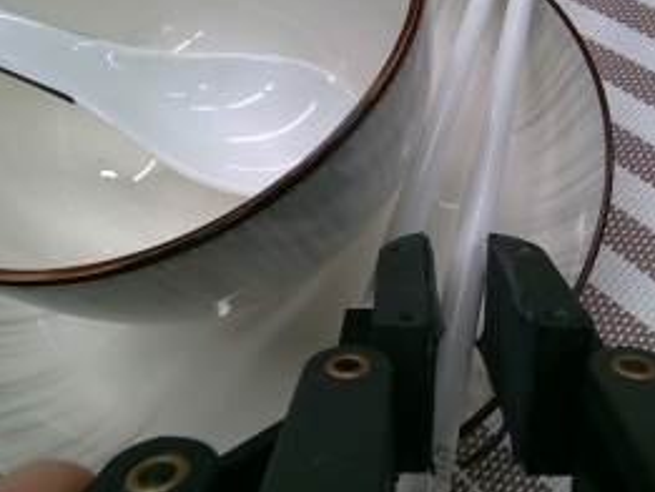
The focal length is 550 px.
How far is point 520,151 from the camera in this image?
0.464 feet

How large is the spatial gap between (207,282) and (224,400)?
0.067 metres

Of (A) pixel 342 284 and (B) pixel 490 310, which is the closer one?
(B) pixel 490 310

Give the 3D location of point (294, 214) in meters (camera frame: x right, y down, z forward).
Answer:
(-0.005, -0.005, 0.087)

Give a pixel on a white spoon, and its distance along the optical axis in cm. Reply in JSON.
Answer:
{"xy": [166, 101], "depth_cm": 14.2}

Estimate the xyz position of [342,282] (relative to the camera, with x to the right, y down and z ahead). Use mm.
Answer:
(5, 10, 150)

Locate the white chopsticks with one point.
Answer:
(468, 214)

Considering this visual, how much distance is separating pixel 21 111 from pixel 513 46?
0.393ft

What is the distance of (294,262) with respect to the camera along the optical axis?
0.102 meters

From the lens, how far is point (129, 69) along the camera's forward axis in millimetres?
140

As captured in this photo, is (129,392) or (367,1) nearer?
(367,1)

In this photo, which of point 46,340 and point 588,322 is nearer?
point 588,322

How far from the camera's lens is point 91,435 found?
143mm

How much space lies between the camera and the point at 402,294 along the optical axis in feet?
0.260

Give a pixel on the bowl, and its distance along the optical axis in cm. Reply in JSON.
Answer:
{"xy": [289, 219], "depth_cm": 8.7}

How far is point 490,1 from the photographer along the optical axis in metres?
0.134

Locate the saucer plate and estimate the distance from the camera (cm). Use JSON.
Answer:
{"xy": [580, 164], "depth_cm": 12.0}

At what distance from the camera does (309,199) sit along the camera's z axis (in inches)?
3.37

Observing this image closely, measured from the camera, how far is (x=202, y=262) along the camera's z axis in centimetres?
8.6

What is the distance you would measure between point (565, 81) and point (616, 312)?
60mm

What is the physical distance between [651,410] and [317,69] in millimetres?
123
